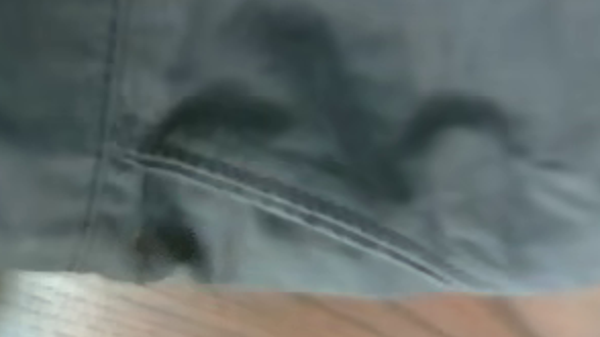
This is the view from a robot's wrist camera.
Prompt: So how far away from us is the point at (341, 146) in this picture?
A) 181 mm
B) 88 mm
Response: A

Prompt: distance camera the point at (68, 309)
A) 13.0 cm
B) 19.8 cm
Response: B

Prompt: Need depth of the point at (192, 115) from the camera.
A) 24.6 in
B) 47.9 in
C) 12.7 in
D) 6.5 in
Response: D

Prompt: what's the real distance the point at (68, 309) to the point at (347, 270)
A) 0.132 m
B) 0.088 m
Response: B

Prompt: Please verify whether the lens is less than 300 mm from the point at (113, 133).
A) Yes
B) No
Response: A

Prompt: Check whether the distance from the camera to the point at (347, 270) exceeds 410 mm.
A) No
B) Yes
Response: A

